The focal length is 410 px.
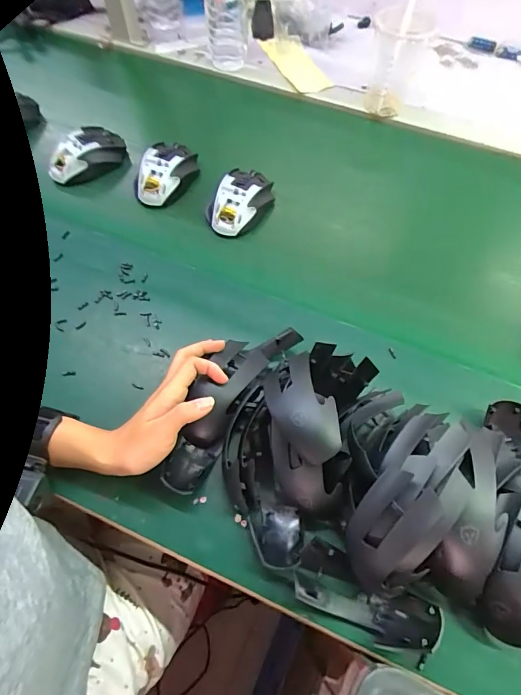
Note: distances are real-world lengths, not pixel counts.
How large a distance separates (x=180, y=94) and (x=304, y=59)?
244 millimetres

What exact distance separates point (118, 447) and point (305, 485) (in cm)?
16.7

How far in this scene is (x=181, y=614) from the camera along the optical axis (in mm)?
524

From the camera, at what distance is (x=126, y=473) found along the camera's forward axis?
363 mm

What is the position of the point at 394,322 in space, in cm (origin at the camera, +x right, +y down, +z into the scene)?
(16.7, -3.0, 51.1)

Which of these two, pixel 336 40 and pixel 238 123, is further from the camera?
pixel 336 40

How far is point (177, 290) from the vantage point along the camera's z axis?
0.521 meters

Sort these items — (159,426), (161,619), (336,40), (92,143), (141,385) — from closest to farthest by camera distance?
1. (159,426)
2. (141,385)
3. (161,619)
4. (92,143)
5. (336,40)

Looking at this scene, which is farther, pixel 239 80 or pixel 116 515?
pixel 239 80

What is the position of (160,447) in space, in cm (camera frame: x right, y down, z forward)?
(-8.7, 8.7, 35.7)

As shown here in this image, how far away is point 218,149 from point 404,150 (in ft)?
0.975

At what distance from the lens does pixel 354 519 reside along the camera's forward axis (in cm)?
33.2

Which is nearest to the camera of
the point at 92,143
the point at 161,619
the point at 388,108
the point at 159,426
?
the point at 159,426

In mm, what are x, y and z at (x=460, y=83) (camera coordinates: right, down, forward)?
(363, -480, 748)

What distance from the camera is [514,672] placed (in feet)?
1.119

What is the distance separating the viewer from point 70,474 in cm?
40.3

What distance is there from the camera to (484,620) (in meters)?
0.351

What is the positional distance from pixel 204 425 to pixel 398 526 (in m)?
0.198

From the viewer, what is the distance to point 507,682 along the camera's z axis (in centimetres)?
33.7

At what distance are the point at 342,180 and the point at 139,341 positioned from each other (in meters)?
0.405

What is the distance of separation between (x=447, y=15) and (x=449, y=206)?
1.853 ft

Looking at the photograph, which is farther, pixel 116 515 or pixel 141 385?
pixel 141 385

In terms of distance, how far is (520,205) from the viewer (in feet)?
1.982
